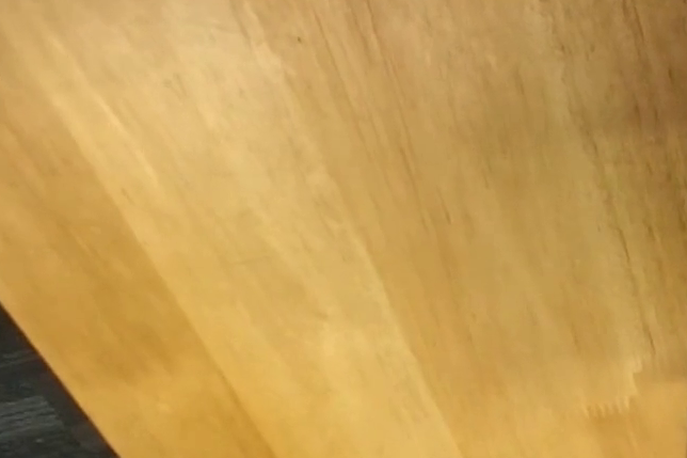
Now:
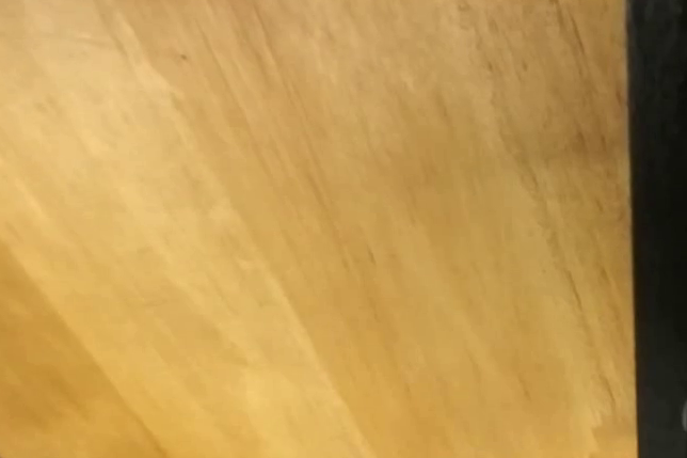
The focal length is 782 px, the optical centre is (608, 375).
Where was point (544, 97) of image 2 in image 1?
[607, 75]
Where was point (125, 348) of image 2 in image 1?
[216, 304]
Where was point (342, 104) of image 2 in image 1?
[433, 81]
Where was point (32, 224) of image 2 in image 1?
[145, 189]
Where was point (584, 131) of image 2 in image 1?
[639, 104]
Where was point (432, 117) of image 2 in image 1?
[510, 93]
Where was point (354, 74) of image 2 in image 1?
[446, 55]
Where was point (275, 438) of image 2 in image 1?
[346, 388]
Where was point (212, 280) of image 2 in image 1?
[303, 239]
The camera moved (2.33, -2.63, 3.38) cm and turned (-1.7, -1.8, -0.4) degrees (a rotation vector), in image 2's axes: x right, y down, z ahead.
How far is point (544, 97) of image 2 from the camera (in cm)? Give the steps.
Same point in image 1: (607, 75)
Lens distortion: small
Corrected for the turn = (607, 75) rotated by (1.7, 1.8, 0.4) degrees = (634, 48)
Shift in x = 634 - 544 = 90 px
Pixels from centre = 634 - 608 = 26 px
Depth = (focal length × move right - pixels from centre × move ahead) / shift = (782 × 2.33 - 26 × 3.38) / 90 = (1822.06 - 87.88) / 90 = 1734.18 / 90 = 19.3 cm
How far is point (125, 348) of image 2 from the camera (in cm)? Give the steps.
Same point in image 1: (216, 304)
Lens distortion: small
Corrected for the turn = (216, 304) rotated by (1.7, 1.8, 0.4) degrees = (246, 279)
Shift in x = 246 - 125 = 121 px
Pixels from centre = 246 - 608 = -362 px
Depth = (focal length × move right - pixels from centre × move ahead) / shift = (782 × 2.33 - (-362) × 3.38) / 121 = (1822.06 - (-1223.56)) / 121 = 3045.62 / 121 = 25.2 cm
